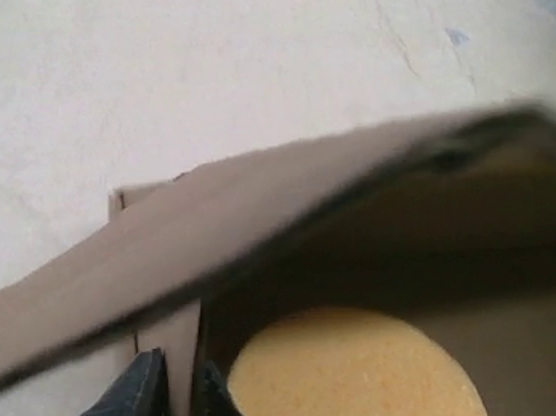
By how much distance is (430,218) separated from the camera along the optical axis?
304mm

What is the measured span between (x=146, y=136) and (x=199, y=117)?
0.035 meters

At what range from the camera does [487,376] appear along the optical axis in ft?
1.013

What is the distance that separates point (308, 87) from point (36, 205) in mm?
187

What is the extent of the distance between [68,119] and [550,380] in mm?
285

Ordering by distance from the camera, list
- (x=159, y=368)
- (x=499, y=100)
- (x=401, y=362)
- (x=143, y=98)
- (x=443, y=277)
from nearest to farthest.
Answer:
(x=159, y=368) < (x=401, y=362) < (x=443, y=277) < (x=143, y=98) < (x=499, y=100)

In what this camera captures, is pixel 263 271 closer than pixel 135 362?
No

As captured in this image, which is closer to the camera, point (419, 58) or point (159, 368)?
point (159, 368)

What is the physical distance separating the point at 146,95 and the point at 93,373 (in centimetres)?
17.4

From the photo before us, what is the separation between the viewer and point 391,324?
10.46 inches

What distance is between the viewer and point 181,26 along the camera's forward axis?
0.410 meters

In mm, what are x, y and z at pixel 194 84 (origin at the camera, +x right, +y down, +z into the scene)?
(-51, -74, 382)

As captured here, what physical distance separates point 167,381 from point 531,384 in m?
0.242

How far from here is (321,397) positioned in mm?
237

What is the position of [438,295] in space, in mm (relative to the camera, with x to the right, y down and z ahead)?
(82, 46, 329)

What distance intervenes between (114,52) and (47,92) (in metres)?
0.053

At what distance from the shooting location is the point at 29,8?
385mm

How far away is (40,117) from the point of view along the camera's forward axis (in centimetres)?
33.7

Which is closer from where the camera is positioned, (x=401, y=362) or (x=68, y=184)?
(x=401, y=362)

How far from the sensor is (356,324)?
26.1 centimetres

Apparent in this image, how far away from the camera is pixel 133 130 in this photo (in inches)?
13.73

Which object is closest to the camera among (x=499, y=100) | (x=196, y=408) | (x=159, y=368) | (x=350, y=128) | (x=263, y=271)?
(x=196, y=408)

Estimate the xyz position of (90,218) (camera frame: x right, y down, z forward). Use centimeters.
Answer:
(-9.4, 0.5, 30.8)
